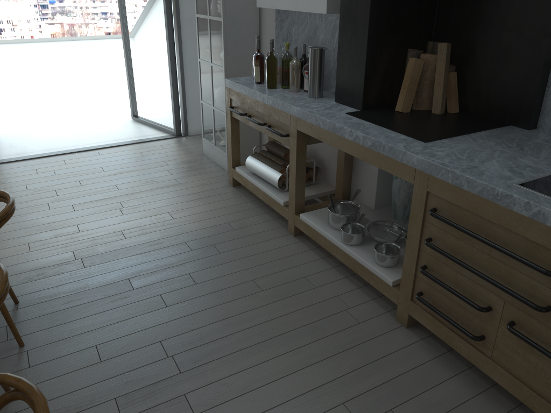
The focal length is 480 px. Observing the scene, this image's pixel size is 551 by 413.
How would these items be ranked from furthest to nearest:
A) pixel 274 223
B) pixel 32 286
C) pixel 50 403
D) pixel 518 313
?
1. pixel 274 223
2. pixel 32 286
3. pixel 50 403
4. pixel 518 313

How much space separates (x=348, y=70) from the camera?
3061 millimetres

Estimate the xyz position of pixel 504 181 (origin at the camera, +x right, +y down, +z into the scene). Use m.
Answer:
(0.95, -0.04, 1.97)

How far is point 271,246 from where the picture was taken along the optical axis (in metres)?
3.38

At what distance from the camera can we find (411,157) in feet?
7.53

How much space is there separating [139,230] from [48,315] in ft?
3.36

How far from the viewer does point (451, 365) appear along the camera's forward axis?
233 centimetres

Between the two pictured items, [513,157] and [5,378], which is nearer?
[5,378]

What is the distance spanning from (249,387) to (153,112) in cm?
2116

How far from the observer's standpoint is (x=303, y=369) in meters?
2.31

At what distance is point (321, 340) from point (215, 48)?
64.1 feet

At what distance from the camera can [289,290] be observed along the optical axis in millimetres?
2897

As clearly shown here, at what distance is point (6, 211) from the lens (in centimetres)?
224

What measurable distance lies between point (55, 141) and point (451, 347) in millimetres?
4846

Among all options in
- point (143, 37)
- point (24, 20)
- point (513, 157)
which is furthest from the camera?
point (143, 37)

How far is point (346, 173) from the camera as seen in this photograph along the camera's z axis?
3.53 meters

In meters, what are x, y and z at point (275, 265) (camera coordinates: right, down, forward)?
(0.00, 0.48, 3.15)

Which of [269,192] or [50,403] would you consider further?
[269,192]

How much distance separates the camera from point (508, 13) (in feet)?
8.63

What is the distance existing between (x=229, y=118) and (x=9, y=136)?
3190mm

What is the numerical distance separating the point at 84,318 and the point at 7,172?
8.73 feet

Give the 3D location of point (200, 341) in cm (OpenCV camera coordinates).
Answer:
(-39, 78, 248)

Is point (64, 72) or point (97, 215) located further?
point (64, 72)
